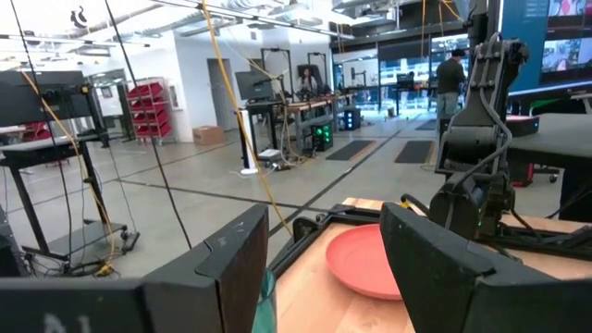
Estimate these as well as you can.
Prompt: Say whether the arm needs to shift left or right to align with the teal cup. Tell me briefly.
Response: In this image, the teal cup sits on the gripper's left.

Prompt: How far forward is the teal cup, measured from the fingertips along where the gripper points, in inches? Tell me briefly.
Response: The approach-axis offset between the TCP and the teal cup is 6.2 inches.

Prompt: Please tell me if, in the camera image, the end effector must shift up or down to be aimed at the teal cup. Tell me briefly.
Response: In image space, the end effector points at the teal cup after moving down.

